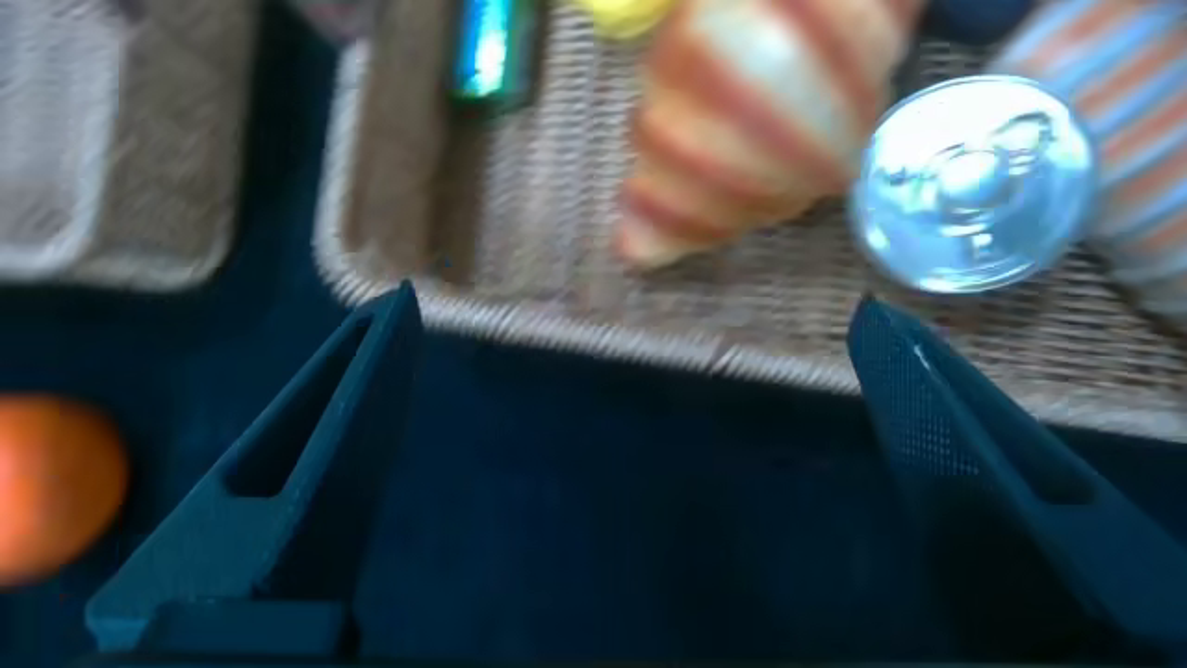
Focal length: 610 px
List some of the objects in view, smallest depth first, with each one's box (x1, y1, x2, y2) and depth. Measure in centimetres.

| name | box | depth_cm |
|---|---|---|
| dark blue object | [849, 301, 1187, 648] | 8.5 |
| orange striped seashell | [616, 0, 924, 269] | 17.2 |
| clear glass object | [849, 76, 1098, 293] | 18.3 |
| orange striped seashell | [990, 0, 1187, 304] | 18.4 |
| woven wicker basket | [0, 0, 260, 291] | 21.6 |
| green battery | [453, 0, 542, 108] | 23.1 |
| orange ball | [0, 395, 130, 586] | 24.5 |
| woven wicker basket | [315, 0, 1187, 442] | 25.3 |

